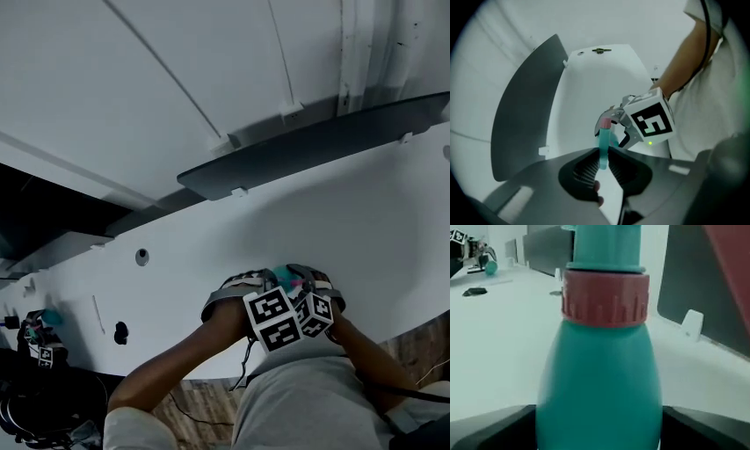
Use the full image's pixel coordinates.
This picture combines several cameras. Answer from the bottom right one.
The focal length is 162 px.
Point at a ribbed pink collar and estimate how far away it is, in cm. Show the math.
Location: (606, 299)
Opposite edges: (603, 326), (606, 271)
Span in the image = √((606 − 603)² + (326 − 271)²) = 55 px
Physical span ≈ 2.2 cm
Depth = focal length × physical span / span in the image = 162 × 2.2 / 55 = 6.5 cm
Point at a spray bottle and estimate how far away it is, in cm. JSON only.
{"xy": [598, 402], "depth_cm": 6.7}
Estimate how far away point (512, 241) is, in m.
1.376
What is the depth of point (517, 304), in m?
0.439
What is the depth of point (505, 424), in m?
0.066
